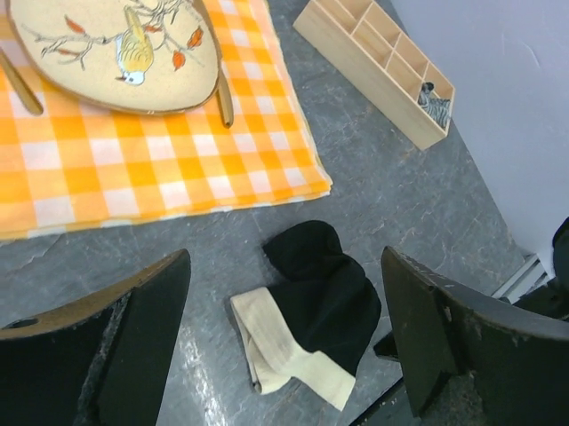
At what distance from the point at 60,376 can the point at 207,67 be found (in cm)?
39.1

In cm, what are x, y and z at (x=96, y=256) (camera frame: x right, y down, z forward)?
(-16.1, 3.6, 28.9)

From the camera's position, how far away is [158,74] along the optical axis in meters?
0.369

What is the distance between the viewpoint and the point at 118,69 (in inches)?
13.60

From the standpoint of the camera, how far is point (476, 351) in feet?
0.245

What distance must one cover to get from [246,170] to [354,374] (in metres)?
0.254

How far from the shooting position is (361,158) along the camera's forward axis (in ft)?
1.721

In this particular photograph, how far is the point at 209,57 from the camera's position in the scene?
0.402 metres

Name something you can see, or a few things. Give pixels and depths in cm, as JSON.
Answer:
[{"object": "black underwear", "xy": [324, 297], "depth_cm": 36.0}]

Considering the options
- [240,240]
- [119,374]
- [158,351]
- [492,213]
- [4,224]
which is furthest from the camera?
[492,213]

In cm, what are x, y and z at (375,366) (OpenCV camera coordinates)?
(10.1, 17.9, 40.5)

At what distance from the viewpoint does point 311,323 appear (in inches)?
13.51

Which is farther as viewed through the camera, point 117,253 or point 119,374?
point 117,253

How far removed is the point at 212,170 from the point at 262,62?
19.6 centimetres

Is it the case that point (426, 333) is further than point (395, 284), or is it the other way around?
point (395, 284)

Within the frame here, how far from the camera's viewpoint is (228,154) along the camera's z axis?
0.390 m

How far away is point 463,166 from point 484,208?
3.64 inches

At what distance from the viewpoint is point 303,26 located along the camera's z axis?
1.773 feet
